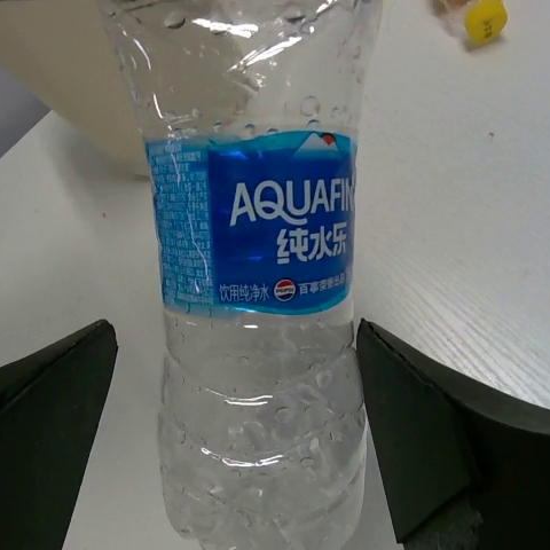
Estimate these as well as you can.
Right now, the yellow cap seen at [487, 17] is 39.7 cm from the gripper tips.
